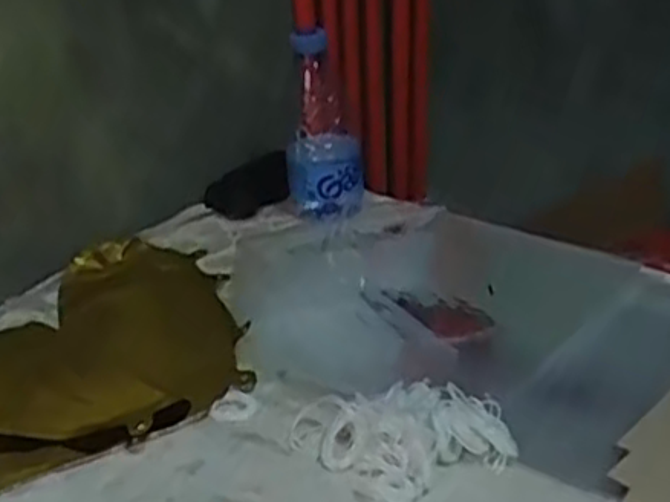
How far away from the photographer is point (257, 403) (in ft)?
1.836

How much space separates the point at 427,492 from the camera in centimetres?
47.8

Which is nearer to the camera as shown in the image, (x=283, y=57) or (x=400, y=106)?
(x=283, y=57)

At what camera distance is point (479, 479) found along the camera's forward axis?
0.484 meters

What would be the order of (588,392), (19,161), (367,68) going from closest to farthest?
(588,392) < (19,161) < (367,68)

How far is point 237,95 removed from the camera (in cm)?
83.9

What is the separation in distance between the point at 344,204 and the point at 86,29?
0.841 feet

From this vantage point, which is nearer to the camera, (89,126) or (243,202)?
(89,126)

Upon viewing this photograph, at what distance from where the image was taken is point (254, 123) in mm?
844

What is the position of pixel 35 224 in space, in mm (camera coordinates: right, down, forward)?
(-238, -21, 709)

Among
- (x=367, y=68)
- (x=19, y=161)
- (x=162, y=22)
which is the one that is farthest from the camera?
(x=367, y=68)

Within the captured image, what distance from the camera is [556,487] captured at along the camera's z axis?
47.4cm

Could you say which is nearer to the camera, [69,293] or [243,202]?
[69,293]

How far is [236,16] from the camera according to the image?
82.2 centimetres

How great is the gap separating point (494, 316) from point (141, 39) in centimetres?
38.7

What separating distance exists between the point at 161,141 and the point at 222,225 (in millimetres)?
95

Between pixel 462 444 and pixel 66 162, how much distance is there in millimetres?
407

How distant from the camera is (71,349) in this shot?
62.6 centimetres

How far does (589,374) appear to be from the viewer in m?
0.548

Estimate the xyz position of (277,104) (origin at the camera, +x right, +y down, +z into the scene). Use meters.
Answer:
(-0.054, -0.137, 0.844)

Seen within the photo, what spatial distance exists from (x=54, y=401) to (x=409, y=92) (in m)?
0.622

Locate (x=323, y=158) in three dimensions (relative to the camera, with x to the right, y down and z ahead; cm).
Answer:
(-1.0, -8.0, 78.0)

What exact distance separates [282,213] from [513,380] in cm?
31.6
